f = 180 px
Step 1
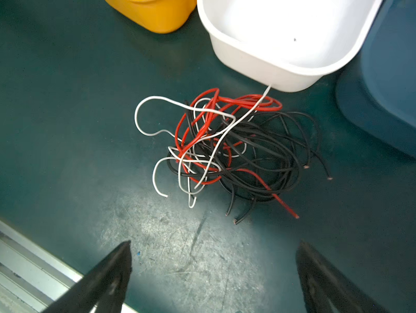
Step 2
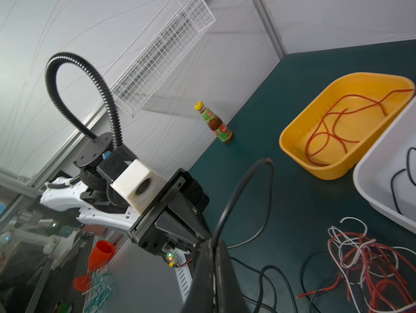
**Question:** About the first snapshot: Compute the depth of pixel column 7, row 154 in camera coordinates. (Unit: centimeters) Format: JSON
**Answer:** {"answer_cm": 25.7}

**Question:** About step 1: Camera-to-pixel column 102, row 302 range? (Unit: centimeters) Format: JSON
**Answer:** {"answer_cm": 8.1}

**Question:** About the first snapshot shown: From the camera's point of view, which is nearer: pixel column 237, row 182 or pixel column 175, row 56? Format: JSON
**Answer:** {"answer": "pixel column 237, row 182"}

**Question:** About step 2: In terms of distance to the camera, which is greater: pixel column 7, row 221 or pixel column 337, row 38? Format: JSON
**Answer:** {"answer": "pixel column 7, row 221"}

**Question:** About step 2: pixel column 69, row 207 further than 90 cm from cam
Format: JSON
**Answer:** {"answer": false}

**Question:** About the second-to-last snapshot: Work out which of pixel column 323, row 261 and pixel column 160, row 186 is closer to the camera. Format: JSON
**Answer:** {"answer": "pixel column 323, row 261"}

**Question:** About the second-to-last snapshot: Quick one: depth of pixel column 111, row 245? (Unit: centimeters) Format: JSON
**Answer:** {"answer_cm": 22.5}

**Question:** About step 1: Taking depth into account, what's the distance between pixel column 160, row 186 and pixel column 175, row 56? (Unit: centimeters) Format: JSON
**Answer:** {"answer_cm": 16.5}

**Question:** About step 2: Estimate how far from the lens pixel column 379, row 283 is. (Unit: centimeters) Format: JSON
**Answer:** {"answer_cm": 22.3}

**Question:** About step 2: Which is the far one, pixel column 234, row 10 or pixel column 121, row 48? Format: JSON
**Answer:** {"answer": "pixel column 234, row 10"}

